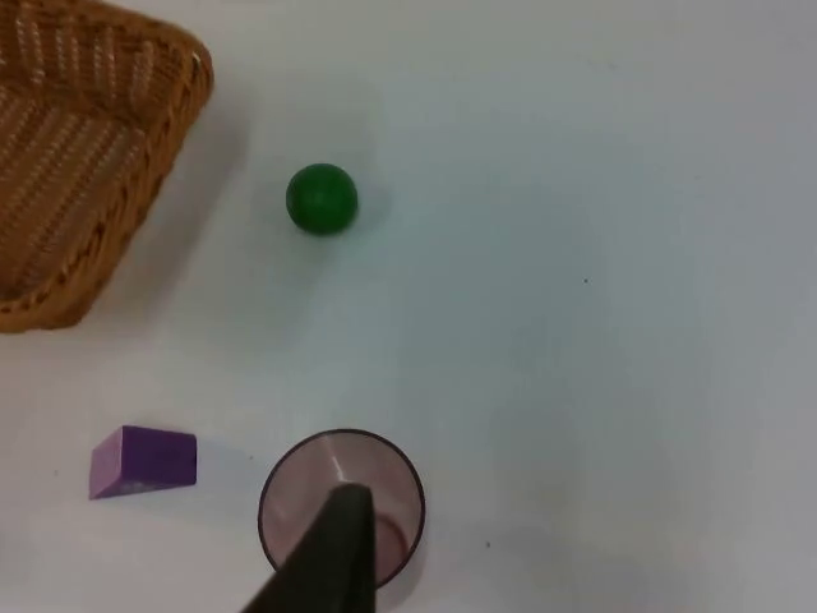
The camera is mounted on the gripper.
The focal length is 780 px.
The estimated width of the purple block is 3.5 cm.
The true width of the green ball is 4.3 cm.
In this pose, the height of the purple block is 3.2 cm.
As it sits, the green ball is 3.9 cm tall.
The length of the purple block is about 5.5 cm.
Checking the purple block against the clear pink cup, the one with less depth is the clear pink cup.
